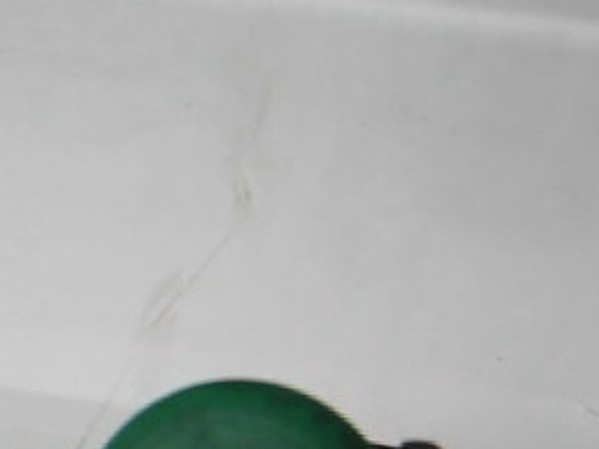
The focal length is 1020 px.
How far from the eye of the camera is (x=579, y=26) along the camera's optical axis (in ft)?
0.992

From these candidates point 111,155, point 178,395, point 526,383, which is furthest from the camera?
point 111,155

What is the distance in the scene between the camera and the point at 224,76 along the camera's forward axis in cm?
30.4

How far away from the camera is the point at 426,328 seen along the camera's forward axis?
27.9 centimetres

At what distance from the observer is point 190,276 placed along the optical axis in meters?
0.286

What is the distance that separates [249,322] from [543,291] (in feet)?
0.263

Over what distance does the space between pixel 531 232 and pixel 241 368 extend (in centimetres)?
8.8

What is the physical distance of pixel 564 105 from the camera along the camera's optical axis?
0.970 ft

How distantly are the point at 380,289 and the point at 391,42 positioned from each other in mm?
74

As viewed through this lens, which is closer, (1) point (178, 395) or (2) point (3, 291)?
(1) point (178, 395)

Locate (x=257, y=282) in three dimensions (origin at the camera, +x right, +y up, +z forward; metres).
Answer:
(-0.012, -0.016, 0.285)

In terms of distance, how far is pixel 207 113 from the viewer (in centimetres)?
30.1

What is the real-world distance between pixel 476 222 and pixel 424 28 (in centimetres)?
6.1

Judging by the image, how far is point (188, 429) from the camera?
0.102m

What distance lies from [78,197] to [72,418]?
2.54 inches

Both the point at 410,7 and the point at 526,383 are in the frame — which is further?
the point at 410,7

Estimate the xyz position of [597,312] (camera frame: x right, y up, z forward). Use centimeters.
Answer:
(7.9, -2.3, 27.8)

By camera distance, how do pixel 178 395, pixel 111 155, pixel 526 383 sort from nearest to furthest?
1. pixel 178 395
2. pixel 526 383
3. pixel 111 155

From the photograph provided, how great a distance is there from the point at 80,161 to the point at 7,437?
82 mm

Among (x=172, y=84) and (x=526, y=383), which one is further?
(x=172, y=84)

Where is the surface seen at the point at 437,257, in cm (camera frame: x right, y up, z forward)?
(3.8, -0.9, 28.5)

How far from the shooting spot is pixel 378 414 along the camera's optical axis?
273mm

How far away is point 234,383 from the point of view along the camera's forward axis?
107 mm
